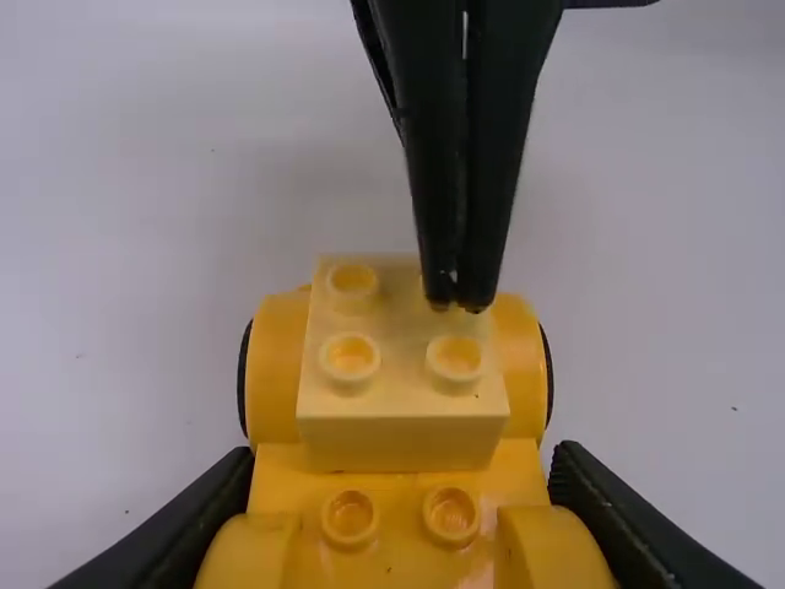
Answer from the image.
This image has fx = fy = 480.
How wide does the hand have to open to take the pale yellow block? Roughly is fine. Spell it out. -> Three centimetres
